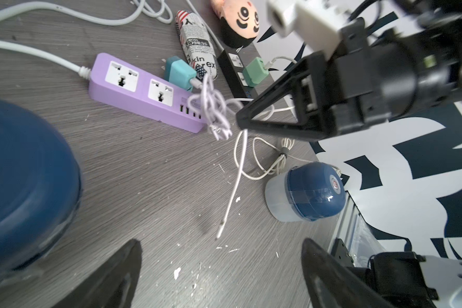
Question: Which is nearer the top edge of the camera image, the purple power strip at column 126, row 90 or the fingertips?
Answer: the purple power strip at column 126, row 90

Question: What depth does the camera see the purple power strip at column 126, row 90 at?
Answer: 0.217 m

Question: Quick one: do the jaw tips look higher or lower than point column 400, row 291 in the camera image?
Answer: higher

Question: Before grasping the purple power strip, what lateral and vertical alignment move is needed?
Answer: 0.112 m left / 0.052 m up

